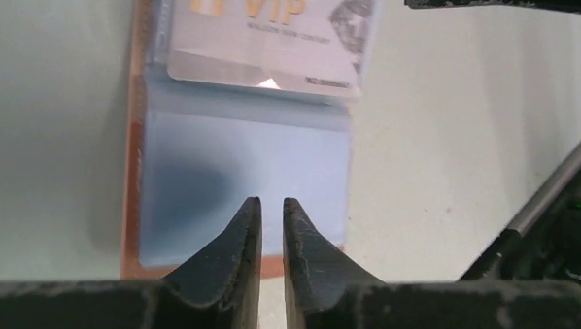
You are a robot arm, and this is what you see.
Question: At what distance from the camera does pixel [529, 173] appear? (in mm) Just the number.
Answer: 343

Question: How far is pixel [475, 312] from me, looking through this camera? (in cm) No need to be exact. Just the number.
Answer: 3

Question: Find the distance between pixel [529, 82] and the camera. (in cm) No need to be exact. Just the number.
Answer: 32

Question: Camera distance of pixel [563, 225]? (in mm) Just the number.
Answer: 364

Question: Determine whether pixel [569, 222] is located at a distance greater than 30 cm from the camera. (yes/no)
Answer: yes

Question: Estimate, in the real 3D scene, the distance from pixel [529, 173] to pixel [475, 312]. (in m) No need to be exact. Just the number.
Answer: 0.36

